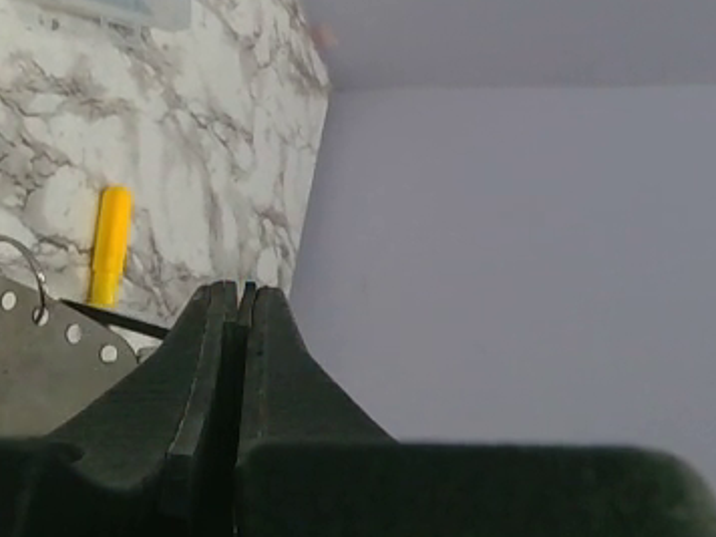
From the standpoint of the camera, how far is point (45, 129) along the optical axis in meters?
0.434

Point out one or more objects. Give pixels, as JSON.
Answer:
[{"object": "wire ring", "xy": [1, 280]}]

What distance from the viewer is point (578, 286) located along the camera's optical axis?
818mm

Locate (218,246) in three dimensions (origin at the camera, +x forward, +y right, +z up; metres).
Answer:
(0.670, -0.120, 0.019)

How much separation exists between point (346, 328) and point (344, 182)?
0.591 ft

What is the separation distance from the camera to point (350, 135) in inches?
37.34

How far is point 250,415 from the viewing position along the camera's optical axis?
0.283 feet

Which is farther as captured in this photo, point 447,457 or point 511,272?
point 511,272

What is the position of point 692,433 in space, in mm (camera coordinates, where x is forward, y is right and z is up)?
(743, 295, -145)

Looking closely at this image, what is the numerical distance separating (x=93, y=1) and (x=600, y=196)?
60.0 cm

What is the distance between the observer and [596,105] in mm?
890

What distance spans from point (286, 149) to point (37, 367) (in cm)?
66.2

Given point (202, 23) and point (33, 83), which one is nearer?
point (33, 83)

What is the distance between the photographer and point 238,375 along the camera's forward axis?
0.333 feet

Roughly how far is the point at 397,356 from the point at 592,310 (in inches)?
7.77

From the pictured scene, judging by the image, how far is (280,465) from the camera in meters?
0.034

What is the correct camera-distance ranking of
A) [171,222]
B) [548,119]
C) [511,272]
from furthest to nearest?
[548,119] → [511,272] → [171,222]

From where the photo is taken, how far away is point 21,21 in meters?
0.406
